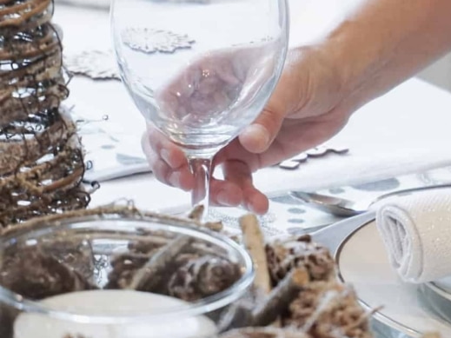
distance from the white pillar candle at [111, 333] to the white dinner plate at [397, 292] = 41.4 cm
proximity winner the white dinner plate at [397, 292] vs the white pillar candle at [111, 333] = the white pillar candle
